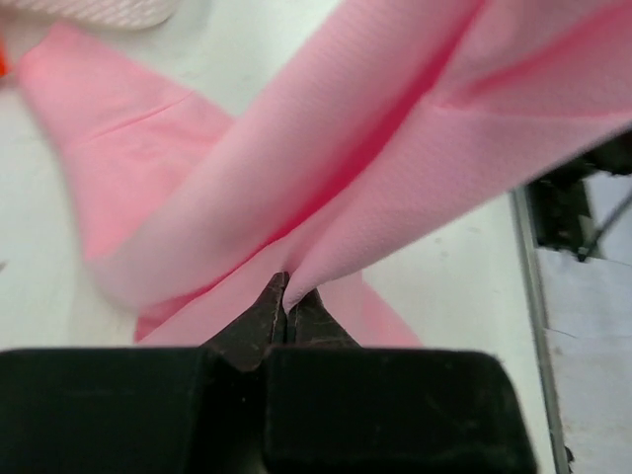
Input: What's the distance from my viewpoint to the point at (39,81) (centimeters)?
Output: 32.5 centimeters
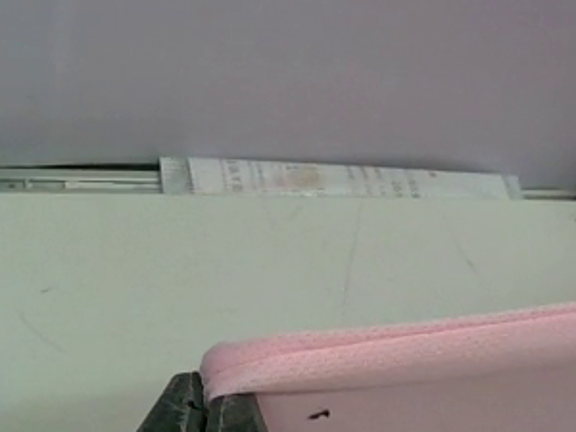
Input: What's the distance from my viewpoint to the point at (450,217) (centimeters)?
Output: 62.2 centimeters
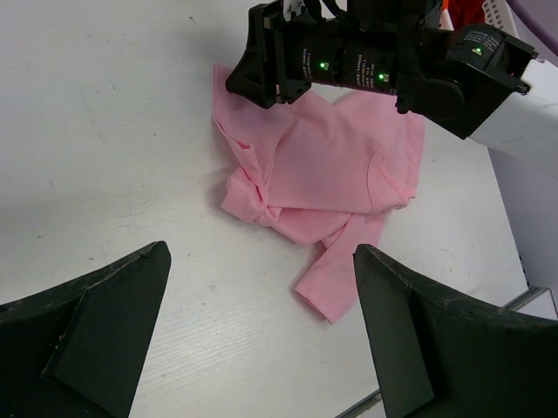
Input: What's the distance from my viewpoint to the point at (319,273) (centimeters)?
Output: 44.1 centimeters
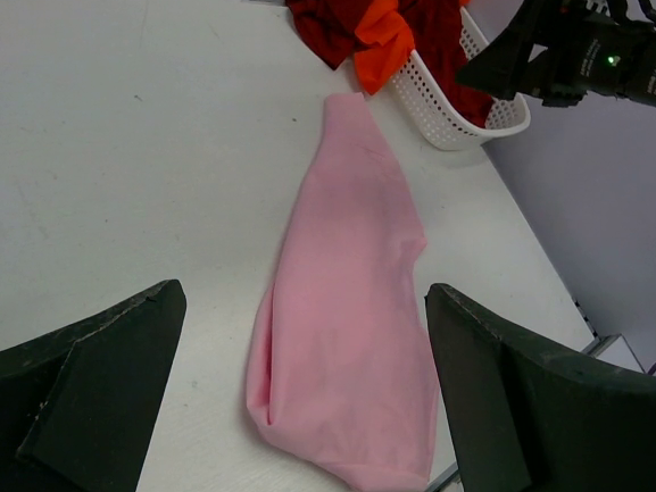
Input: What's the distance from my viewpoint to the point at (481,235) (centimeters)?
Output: 72.6 centimeters
